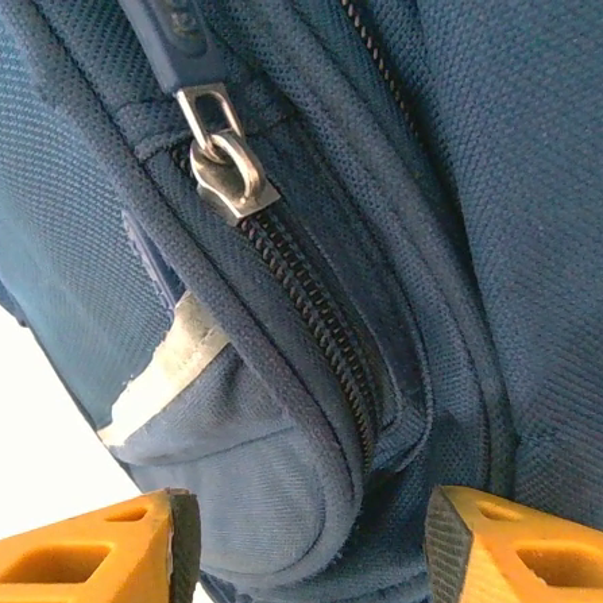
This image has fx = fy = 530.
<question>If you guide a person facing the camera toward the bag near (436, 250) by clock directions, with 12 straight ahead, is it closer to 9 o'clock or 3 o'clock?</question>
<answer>9 o'clock</answer>
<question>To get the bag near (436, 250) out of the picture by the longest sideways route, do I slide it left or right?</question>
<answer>left</answer>
